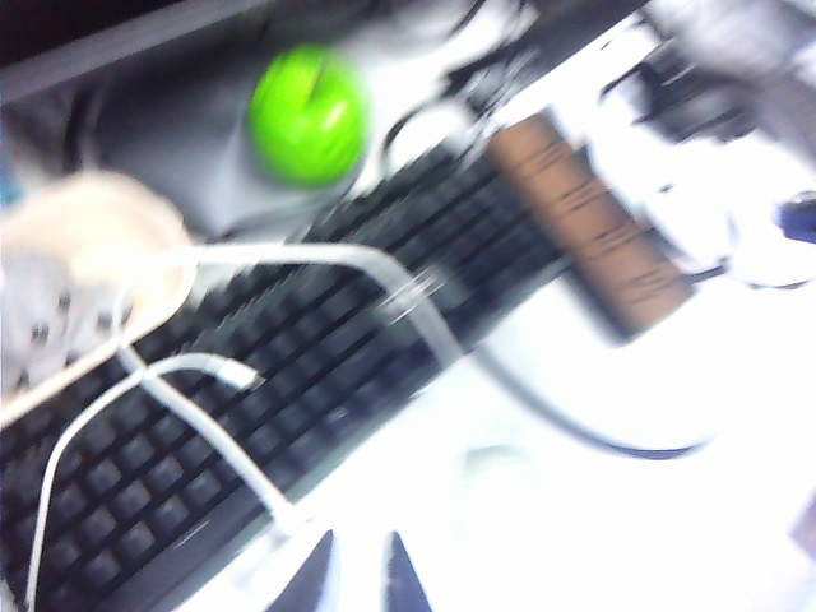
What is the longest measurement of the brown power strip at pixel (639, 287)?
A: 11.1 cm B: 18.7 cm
B: 18.7 cm
